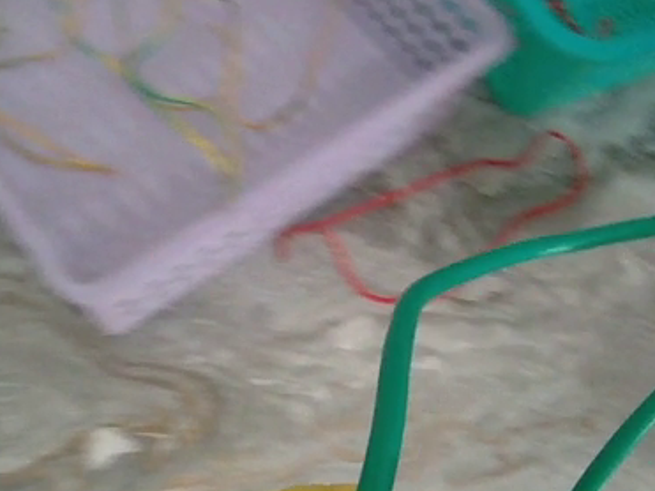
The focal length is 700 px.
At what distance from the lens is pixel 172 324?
0.349 m

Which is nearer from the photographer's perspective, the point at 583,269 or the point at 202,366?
the point at 202,366

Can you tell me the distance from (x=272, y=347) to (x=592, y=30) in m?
0.310

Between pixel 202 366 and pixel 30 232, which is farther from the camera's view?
pixel 202 366

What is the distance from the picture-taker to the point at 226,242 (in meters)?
0.330

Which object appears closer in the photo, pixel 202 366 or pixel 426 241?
pixel 202 366

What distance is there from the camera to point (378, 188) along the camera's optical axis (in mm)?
400

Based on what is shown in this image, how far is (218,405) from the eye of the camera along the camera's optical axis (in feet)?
1.099

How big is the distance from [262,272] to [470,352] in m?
0.118

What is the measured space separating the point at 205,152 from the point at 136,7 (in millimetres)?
112

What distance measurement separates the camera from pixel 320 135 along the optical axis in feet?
1.332

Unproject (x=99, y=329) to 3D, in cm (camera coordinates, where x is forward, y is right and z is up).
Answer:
(34.2, -11.4, -4.2)

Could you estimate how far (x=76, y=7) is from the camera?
0.421m

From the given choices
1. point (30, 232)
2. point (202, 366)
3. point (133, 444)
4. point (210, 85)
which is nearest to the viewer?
point (30, 232)

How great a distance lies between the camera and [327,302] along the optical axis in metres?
0.366

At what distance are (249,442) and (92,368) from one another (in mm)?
85

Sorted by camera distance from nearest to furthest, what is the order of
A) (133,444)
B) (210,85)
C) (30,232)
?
(30,232) → (133,444) → (210,85)

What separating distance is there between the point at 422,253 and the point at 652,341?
136 mm

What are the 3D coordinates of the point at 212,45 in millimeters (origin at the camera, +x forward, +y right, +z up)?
(423, -70, 122)

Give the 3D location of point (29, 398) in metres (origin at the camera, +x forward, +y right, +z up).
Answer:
(0.324, -0.142, -0.073)

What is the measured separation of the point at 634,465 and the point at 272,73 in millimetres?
296

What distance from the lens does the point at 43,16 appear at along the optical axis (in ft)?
1.361

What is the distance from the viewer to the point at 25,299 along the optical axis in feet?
1.127
